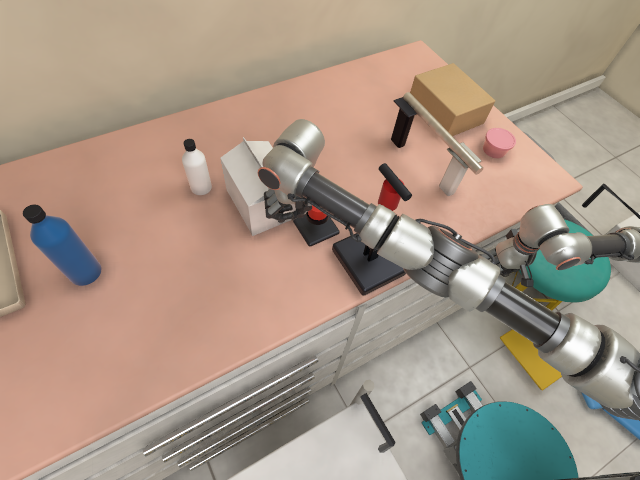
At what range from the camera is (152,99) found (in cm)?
141.0

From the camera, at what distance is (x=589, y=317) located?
2.119 meters

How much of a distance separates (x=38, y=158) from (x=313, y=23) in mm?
1010

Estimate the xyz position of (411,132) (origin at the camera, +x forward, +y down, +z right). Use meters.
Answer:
(1.381, -0.358, 0.305)

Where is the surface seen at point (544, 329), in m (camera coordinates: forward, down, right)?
(0.672, 0.145, 0.364)

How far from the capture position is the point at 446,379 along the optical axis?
1.903 metres

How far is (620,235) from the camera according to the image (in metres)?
0.931

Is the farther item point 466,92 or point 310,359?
point 466,92

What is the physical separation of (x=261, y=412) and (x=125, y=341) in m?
0.731

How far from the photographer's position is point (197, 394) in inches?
39.97

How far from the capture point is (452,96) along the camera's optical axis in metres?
1.339

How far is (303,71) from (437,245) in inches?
47.18

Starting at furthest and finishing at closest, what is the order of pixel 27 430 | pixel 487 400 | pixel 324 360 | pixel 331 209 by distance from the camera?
pixel 487 400 → pixel 324 360 → pixel 27 430 → pixel 331 209

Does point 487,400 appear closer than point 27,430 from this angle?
No

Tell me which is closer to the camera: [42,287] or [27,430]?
[27,430]

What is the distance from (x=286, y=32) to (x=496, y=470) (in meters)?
1.737

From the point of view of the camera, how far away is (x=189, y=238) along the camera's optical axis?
1.106 metres

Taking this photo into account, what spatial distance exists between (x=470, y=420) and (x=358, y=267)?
934mm

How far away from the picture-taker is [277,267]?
42.39 inches

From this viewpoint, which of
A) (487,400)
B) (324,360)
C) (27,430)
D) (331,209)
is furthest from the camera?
(487,400)

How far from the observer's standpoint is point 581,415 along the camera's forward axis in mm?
1856

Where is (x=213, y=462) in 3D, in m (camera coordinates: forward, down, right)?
(1.664, 0.893, -0.428)

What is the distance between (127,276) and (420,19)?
1538 millimetres
